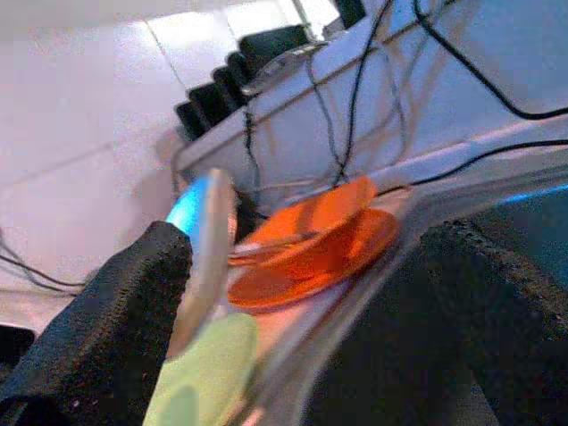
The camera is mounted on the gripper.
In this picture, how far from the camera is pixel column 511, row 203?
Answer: 13.9 in
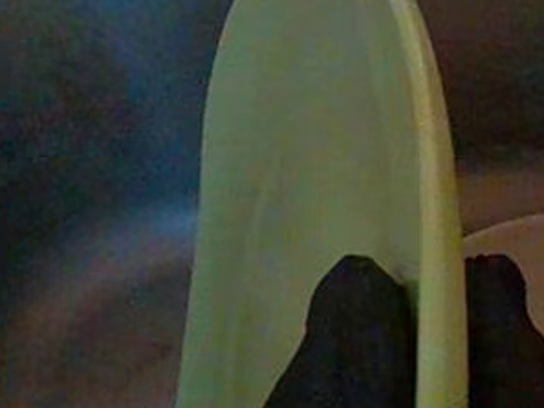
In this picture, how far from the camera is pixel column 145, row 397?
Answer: 13.4 in
